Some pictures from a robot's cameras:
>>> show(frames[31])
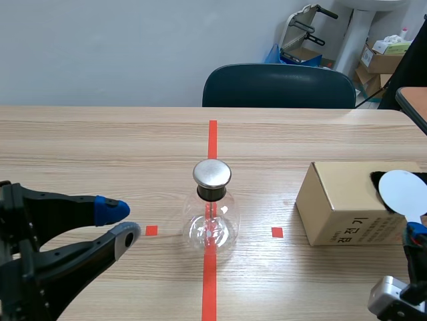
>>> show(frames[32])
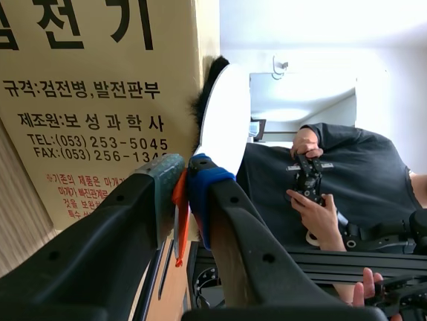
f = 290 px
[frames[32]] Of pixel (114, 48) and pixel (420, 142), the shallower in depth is pixel (114, 48).
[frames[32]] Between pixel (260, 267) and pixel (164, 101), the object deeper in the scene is pixel (164, 101).
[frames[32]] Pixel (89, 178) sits 15 centimetres from the camera.
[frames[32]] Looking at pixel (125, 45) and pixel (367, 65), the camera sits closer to pixel (125, 45).
